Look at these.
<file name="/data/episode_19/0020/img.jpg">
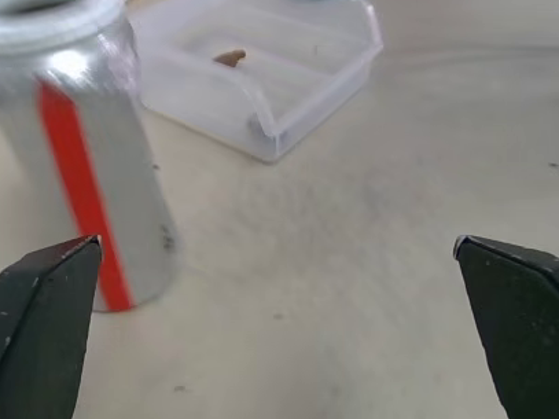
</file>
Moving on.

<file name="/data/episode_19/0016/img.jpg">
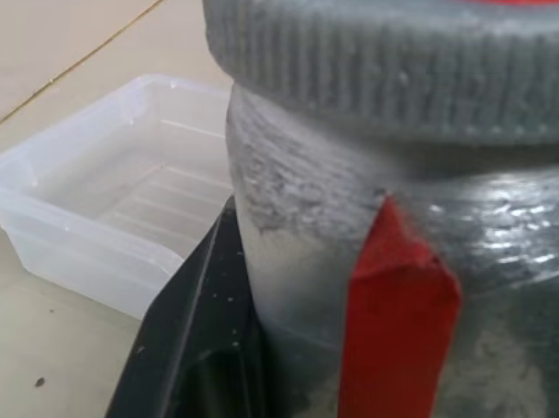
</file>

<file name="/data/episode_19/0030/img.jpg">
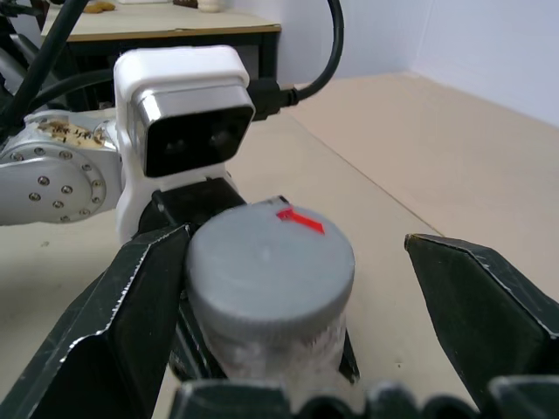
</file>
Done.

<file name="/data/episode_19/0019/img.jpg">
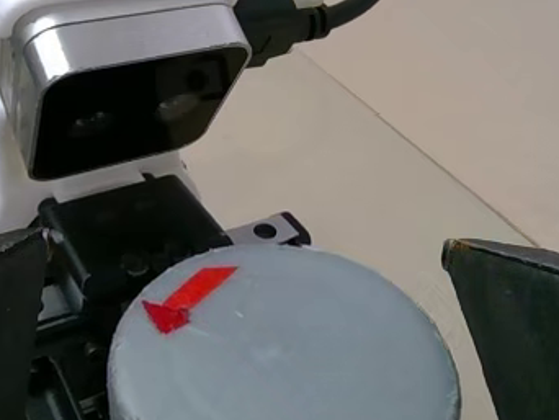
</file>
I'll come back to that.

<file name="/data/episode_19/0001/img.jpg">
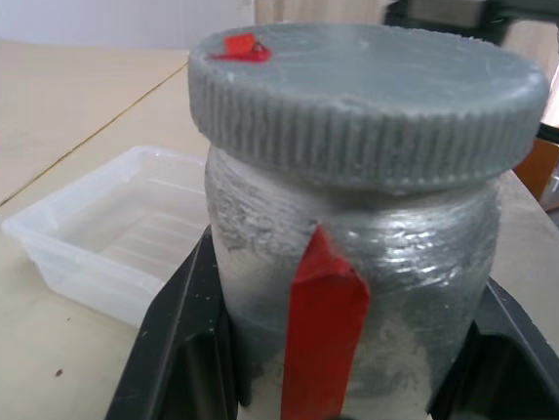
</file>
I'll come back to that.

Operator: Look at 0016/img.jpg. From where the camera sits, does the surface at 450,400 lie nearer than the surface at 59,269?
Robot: Yep.
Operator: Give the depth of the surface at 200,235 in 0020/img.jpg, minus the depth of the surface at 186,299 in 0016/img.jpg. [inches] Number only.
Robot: 5.3
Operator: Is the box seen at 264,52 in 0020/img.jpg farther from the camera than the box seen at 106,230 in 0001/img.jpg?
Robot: Yep.
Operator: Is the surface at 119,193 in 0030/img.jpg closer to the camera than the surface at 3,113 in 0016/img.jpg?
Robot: Yep.
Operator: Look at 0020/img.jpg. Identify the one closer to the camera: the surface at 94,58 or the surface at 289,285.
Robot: surface at 94,58
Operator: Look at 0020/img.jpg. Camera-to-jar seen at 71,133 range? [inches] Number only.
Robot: 5.5
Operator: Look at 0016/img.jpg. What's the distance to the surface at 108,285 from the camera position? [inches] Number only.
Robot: 6.9
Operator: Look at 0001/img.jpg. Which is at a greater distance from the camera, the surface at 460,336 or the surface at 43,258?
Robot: surface at 43,258
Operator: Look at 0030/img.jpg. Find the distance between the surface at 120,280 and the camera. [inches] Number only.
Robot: 2.5
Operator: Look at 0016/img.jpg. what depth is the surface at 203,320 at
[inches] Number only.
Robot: 2.5
